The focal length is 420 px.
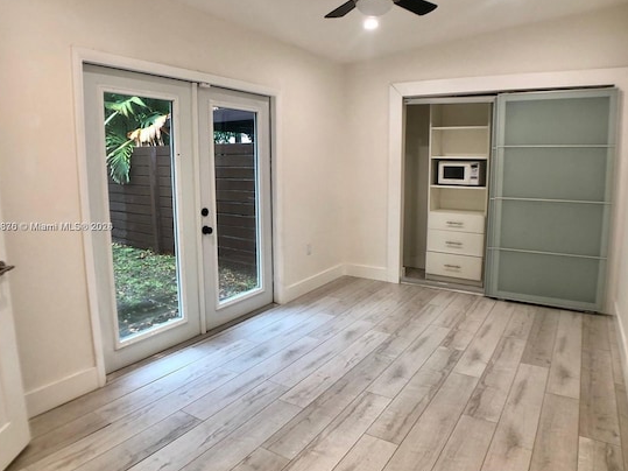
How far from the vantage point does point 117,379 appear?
2.98m

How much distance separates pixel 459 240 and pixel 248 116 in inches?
107

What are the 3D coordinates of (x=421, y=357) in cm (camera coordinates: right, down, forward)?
(82, 93, 320)

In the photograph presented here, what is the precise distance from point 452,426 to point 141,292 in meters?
2.38

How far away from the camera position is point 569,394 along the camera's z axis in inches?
104

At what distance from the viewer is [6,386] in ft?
7.00

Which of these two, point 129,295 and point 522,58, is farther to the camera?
point 522,58

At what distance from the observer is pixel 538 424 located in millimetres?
2358

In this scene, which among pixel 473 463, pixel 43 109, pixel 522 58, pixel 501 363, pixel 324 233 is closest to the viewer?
pixel 473 463

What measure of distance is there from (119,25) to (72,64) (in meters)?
0.45

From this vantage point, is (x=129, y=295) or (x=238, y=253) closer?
(x=129, y=295)

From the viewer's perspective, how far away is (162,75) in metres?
3.08

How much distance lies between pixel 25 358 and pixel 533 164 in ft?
14.2

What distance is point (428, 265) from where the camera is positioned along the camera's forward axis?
5.12m

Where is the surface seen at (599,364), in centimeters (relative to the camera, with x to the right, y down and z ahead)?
(210, 95, 302)

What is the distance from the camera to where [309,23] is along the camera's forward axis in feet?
12.2

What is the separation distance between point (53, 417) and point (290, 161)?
2870 millimetres

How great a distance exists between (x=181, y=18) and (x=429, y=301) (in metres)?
3.45

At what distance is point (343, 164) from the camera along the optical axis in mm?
5233

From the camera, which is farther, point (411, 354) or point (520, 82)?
point (520, 82)

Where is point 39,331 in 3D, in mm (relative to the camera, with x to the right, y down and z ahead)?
(-1605, 560, 2578)

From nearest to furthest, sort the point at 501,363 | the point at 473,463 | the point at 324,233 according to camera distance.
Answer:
the point at 473,463, the point at 501,363, the point at 324,233

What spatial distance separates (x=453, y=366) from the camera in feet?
9.99
